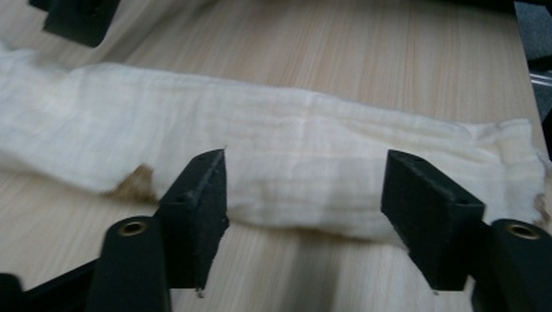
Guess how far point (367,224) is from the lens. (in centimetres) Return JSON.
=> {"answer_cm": 13.9}
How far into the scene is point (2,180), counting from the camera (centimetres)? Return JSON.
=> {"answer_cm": 15.1}
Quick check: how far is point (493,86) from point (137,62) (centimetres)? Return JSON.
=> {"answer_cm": 23.1}
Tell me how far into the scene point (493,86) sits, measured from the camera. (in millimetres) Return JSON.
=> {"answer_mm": 189}
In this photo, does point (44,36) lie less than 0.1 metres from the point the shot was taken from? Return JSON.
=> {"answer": false}
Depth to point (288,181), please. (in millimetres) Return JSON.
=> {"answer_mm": 141}
